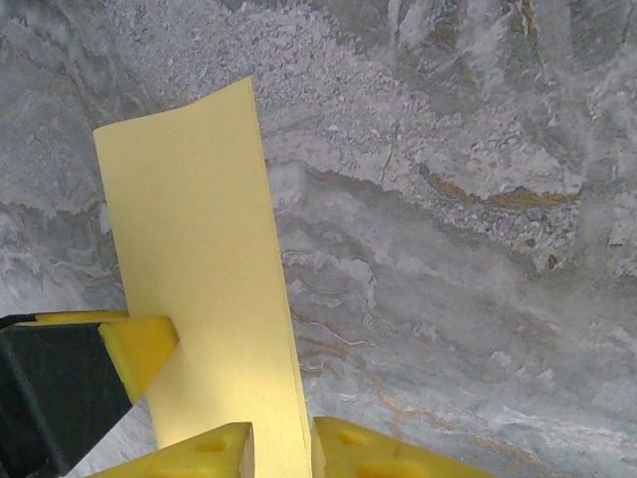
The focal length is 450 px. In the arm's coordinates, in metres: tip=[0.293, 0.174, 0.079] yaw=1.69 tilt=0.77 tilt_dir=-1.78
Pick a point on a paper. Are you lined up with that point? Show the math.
Paper: pixel (198, 228)
Going straight down, the gripper lands at: (421, 350)
Gap right in the image ≈ -0.104 m
Gap up in the image ≈ 0.033 m
Image right, in the arm's axes = (cos(yaw), sin(yaw)) = (cos(1.69), sin(1.69)) = (-0.119, 0.993)
Image up, in the arm's axes = (-sin(yaw), cos(yaw)) = (-0.993, -0.119)
Move = gap right × image right + gap up × image up = -0.104 × (-0.119, 0.993) + 0.033 × (-0.993, -0.119) = (-0.020, -0.107) m
Goal = tip + move = (0.293, 0.174) + (-0.020, -0.107) = (0.273, 0.067) m
Length of the move = √((-0.020)² + (-0.107)²) = 0.109 m
Lined up (within 0.02 m)? 0.109 ≥ 0.02, so no
